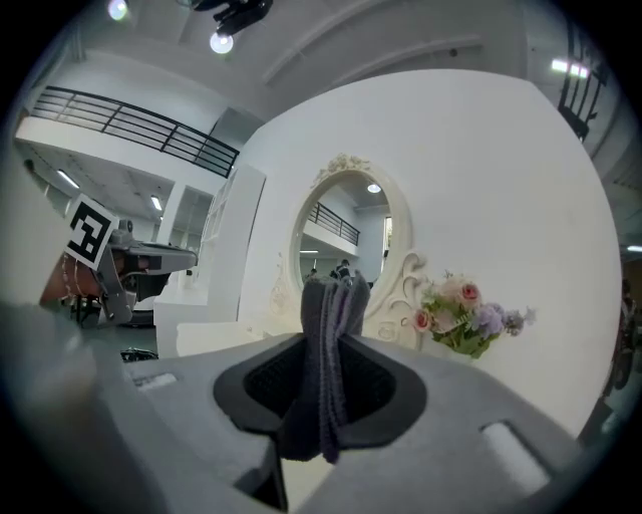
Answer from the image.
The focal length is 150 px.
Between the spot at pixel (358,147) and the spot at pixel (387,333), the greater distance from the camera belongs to the spot at pixel (358,147).
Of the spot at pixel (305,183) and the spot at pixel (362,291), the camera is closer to the spot at pixel (362,291).
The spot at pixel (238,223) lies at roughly 108.7 cm from the camera.
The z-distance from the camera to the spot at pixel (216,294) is 96.4 cm.
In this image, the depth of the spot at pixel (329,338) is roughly 9.6 cm.
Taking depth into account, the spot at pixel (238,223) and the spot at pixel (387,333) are 119.8 cm apart.
